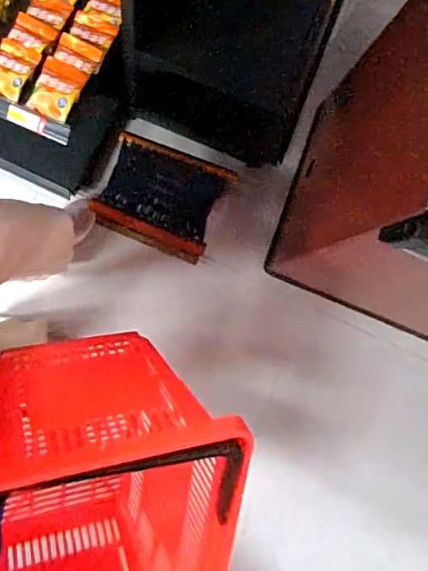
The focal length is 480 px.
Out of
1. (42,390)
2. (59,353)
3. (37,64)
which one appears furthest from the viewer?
(37,64)

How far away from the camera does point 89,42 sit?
0.947 meters

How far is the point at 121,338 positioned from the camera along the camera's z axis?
79.9cm

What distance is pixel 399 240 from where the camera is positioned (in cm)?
65.7

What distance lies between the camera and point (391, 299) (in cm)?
138.7

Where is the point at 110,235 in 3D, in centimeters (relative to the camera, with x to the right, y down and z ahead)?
(-30.7, -15.6, 136.3)

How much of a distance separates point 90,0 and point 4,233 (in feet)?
2.129

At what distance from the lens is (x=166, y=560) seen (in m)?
0.953

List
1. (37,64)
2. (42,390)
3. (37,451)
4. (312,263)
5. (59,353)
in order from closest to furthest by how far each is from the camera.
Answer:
(37,451) → (42,390) → (59,353) → (37,64) → (312,263)

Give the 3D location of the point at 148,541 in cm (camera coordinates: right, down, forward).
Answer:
(-13.0, 40.9, 97.0)

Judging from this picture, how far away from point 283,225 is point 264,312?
9.42 inches

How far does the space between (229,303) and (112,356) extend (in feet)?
2.153

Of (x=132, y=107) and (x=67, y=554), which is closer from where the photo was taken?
(x=67, y=554)

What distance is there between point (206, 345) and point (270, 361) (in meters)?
0.171

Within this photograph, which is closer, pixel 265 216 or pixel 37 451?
pixel 37 451

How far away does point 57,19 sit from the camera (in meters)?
0.935

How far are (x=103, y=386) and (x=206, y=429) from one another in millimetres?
155

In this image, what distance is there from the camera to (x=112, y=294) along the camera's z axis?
1367 millimetres

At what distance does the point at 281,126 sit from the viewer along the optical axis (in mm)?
1351

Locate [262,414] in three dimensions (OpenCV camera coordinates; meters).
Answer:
(0.100, 0.292, 1.397)

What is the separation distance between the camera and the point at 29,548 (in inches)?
36.32

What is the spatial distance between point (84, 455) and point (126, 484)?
0.480 m
